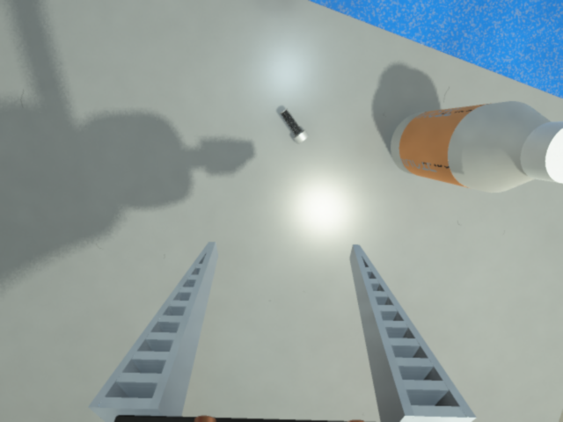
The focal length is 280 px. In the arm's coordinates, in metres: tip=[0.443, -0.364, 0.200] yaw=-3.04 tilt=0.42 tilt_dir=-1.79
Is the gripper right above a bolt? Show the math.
Bolt: at (295, 127)
Going straight down, the gripper lands at: (266, 196)
Error right in the image ≈ 0.024 m
Error up in the image ≈ 0.059 m
Image right, in the arm's axes = (cos(yaw), sin(yaw)) = (cos(-3.04), sin(-3.04)) = (-0.995, -0.101)
Image up, in the arm's axes = (-sin(yaw), cos(yaw)) = (0.101, -0.995)
Move = error right × image right + error up × image up = 0.024 × (-0.995, -0.101) + 0.059 × (0.101, -0.995) = (-0.018, -0.061) m
Goal = tip + move = (0.443, -0.364) + (-0.018, -0.061) = (0.425, -0.425) m
Length of the move = √((-0.018)² + (-0.061)²) = 0.064 m
Lined up (within 0.02 m)? 0.064 ≥ 0.02, so no
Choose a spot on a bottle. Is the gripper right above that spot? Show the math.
Bottle: at (480, 146)
Going straight down, the gripper lands at: (266, 196)
Error right in the image ≈ 0.119 m
Error up in the image ≈ 0.048 m
Image right, in the arm's axes = (cos(yaw), sin(yaw)) = (cos(-3.04), sin(-3.04)) = (-0.995, -0.101)
Image up, in the arm's axes = (-sin(yaw), cos(yaw)) = (0.101, -0.995)
Move = error right × image right + error up × image up = 0.119 × (-0.995, -0.101) + 0.048 × (0.101, -0.995) = (-0.114, -0.060) m
Goal = tip + move = (0.443, -0.364) + (-0.114, -0.060) = (0.329, -0.424) m
Length of the move = √((-0.114)² + (-0.060)²) = 0.129 m
Lined up (within 0.02 m)? 0.129 ≥ 0.02, so no
